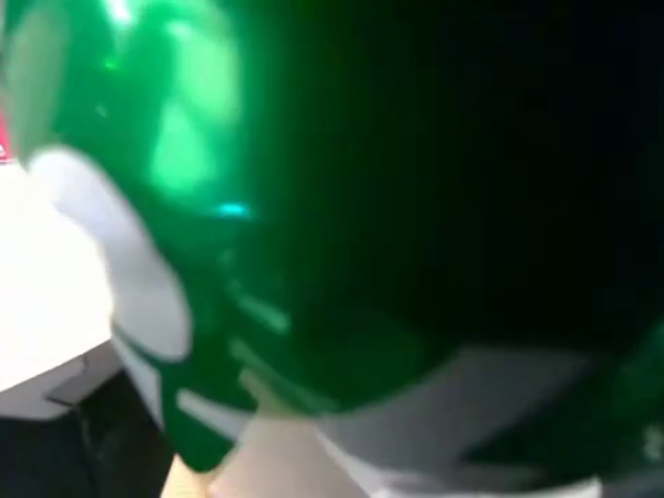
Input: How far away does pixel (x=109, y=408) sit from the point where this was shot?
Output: Around 6.6 cm.
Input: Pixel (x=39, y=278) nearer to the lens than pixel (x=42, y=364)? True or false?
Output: False.
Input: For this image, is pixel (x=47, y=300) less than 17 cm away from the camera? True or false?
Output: False.
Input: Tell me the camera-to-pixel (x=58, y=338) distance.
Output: I'd say 31.1 cm.
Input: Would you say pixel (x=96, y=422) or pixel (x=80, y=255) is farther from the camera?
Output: Pixel (x=80, y=255) is further away.
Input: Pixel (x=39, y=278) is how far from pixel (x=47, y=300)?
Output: I get 2.8 cm.
